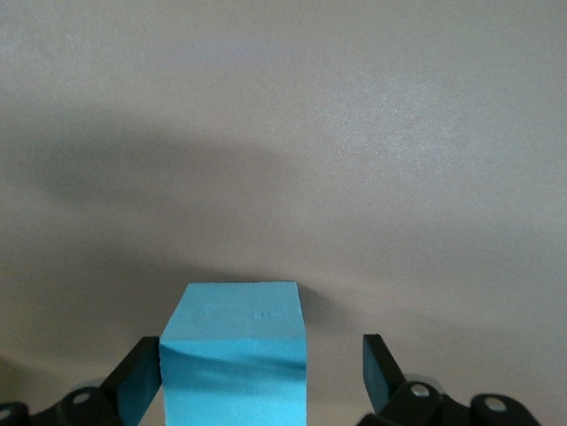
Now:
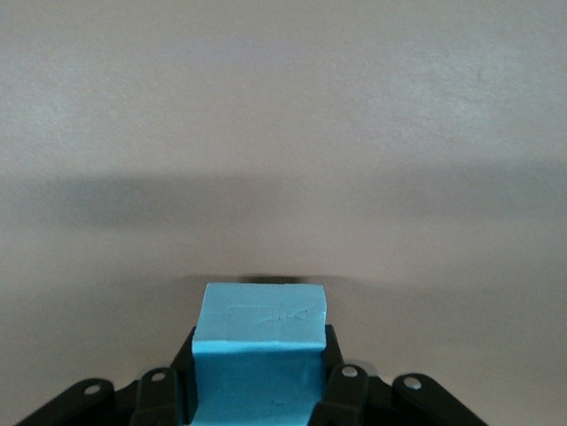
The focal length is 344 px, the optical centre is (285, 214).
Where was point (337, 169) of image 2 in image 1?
[14, 100]
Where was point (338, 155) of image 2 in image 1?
[19, 85]
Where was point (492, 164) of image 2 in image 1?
[190, 147]
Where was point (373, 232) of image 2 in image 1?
[48, 183]
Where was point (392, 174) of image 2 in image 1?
[79, 125]
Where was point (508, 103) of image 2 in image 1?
[218, 87]
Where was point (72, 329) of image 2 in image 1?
out of view
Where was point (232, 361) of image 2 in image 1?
moved
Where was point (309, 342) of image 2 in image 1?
moved
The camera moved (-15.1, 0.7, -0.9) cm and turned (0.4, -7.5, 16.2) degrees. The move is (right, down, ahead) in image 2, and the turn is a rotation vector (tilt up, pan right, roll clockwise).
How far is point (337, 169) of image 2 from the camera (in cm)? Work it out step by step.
In image 1: (14, 100)
Lens distortion: small
With the camera's turn undone = (14, 100) rotated by (-0.4, 7.5, -16.2) degrees = (62, 180)
Shift in x = 62 - 337 = -275 px
Pixels from centre = 62 - 285 = -223 px
Depth = (focal length * move right - pixels from centre * move ahead) / shift = (344 * (-15.1) - (-223) * (-0.9)) / (-275) = (-5194.4 - 200.7) / (-275) = -5395.1 / (-275) = 19.6 cm
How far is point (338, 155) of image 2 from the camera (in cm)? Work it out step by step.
In image 1: (19, 85)
Lens distortion: small
With the camera's turn undone = (19, 85) rotated by (-0.4, 7.5, -16.2) degrees = (63, 165)
Shift in x = 63 - 338 = -275 px
Pixels from centre = 63 - 285 = -222 px
Depth = (focal length * move right - pixels from centre * move ahead) / shift = (344 * (-15.1) - (-222) * (-0.9)) / (-275) = (-5194.4 - 199.8) / (-275) = -5394.2 / (-275) = 19.6 cm
